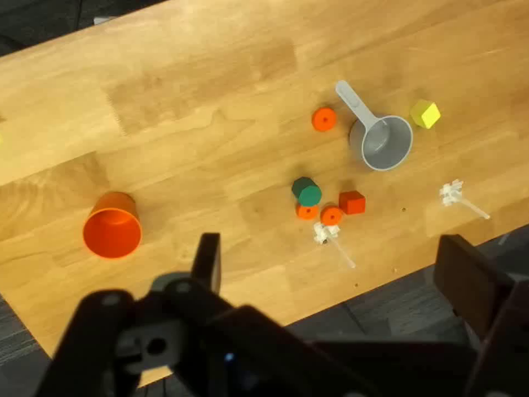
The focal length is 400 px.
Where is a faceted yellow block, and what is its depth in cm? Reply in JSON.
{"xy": [425, 113], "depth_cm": 63.9}
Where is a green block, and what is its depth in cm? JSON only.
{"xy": [305, 189], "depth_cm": 63.3}
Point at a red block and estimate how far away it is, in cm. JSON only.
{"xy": [351, 200], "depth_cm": 66.7}
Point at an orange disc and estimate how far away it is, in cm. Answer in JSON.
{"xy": [324, 114], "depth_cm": 62.1}
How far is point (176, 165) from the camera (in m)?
0.61
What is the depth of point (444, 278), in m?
0.15
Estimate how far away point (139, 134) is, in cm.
57.8
